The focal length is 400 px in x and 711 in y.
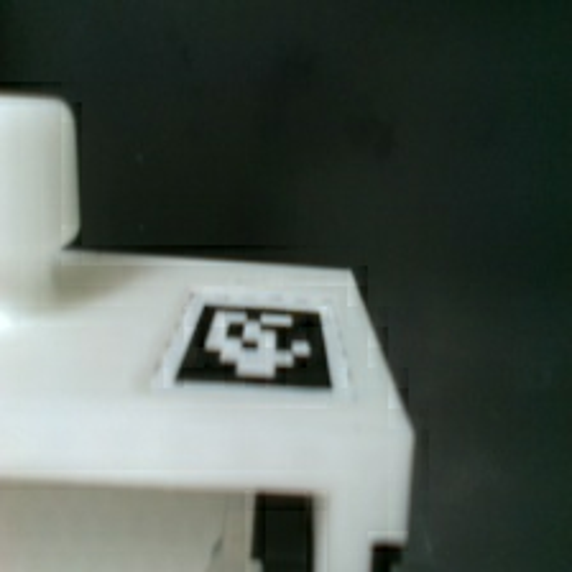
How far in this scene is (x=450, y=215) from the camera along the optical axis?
132mm

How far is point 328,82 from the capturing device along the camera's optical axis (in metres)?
0.124

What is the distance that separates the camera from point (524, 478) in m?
0.148

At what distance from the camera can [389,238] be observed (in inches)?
5.23

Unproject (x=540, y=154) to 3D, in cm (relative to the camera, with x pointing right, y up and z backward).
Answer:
(7.9, 2.3, -12.9)

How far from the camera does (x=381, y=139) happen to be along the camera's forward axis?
0.127m

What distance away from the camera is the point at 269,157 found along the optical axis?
12.8cm

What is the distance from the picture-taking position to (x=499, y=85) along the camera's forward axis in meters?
0.125

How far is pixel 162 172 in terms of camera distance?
5.07 inches

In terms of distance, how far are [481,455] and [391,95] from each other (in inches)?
3.17

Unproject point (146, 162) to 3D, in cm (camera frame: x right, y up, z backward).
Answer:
(-4.5, 2.1, -12.8)

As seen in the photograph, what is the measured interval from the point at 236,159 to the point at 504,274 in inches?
3.59

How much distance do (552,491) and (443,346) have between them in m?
0.055

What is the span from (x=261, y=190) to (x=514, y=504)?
0.114 metres

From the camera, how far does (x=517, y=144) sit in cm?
12.8

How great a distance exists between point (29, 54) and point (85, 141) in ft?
0.069

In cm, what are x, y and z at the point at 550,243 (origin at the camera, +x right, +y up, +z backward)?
(8.6, 0.7, -13.4)

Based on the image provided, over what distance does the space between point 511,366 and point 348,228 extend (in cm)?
6.4
